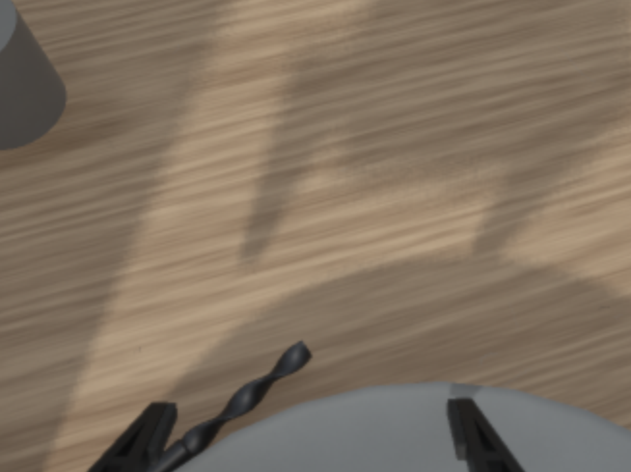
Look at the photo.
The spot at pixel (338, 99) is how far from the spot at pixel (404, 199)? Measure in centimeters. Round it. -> 4 cm.
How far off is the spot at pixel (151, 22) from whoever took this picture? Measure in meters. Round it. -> 0.24 m.
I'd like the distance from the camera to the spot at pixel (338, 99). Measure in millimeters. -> 224 mm.
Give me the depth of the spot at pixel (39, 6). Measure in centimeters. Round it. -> 25 cm.
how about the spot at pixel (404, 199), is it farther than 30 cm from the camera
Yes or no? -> No.
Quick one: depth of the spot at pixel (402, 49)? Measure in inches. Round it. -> 9 in.
